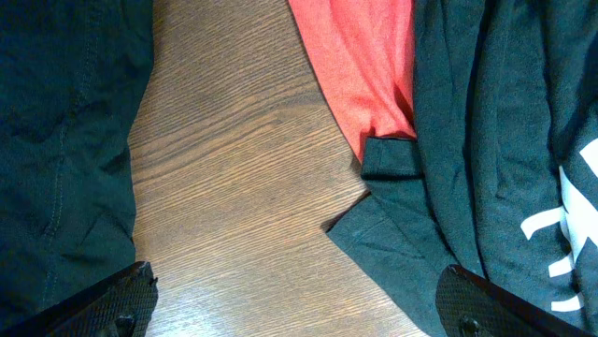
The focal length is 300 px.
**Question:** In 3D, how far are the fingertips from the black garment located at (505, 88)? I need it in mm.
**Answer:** The gap is 211mm.

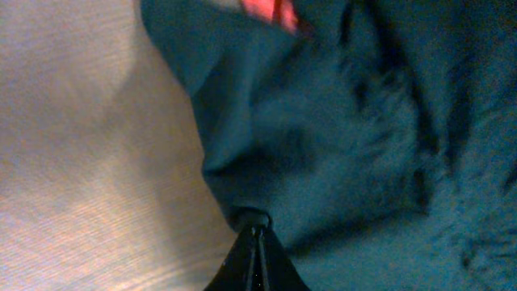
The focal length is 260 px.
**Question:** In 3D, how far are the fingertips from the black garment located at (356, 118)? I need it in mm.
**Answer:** The gap is 149mm.

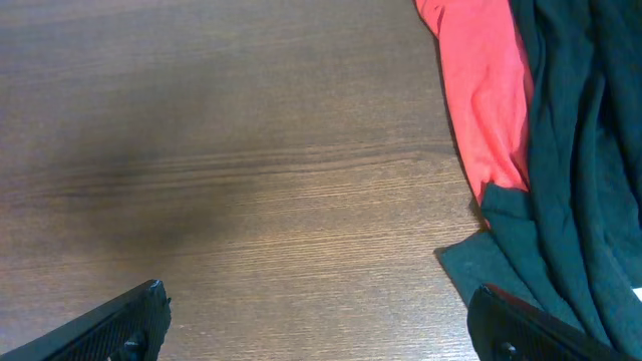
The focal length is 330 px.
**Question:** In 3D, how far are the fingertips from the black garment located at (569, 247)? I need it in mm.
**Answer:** The gap is 270mm.

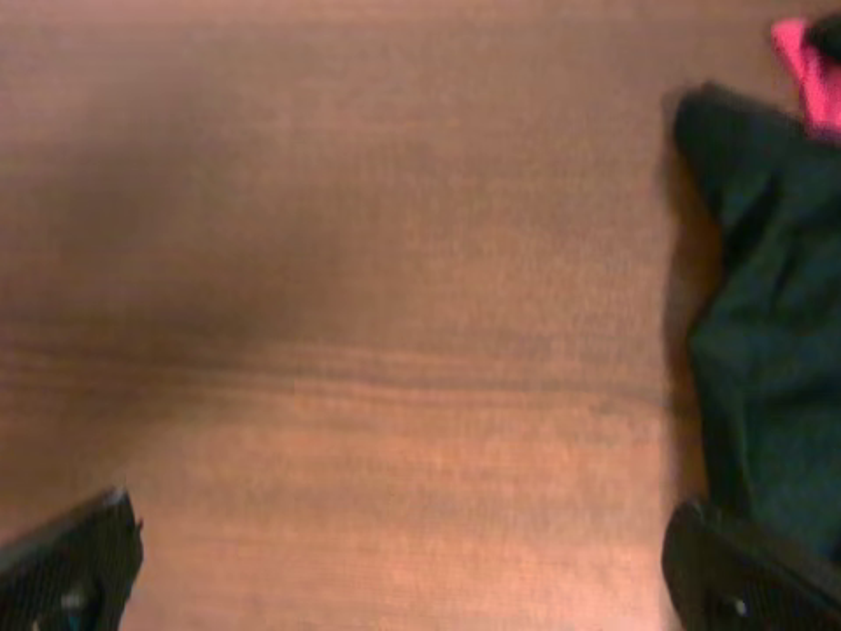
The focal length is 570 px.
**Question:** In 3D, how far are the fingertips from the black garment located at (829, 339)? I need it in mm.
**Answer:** The gap is 281mm.

